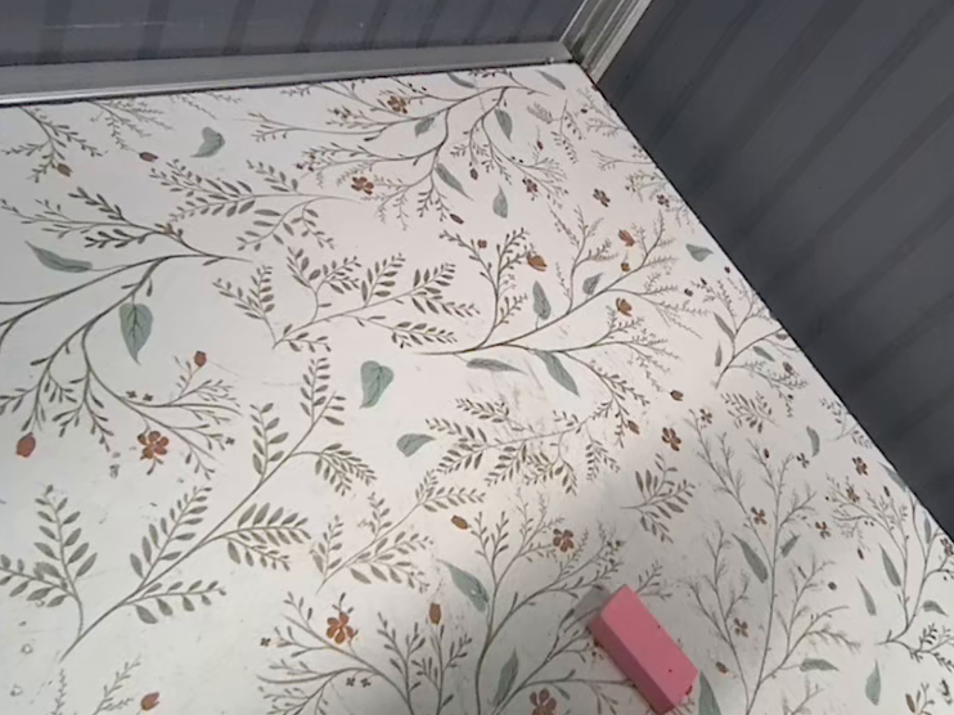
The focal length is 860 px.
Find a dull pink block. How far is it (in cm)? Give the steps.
Location: (630, 633)
Opposite edges: (606, 605), (685, 700)
Size in the image = √((685 - 606)² + (700 - 605)²) = 124 px
True size ≈ 6.2 cm
Distance = focal length × true size / size in the image = 860 × 6.2 / 124 = 43.0 cm
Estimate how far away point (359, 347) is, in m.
0.481
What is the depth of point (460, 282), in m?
0.557
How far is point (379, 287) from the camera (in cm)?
51.5
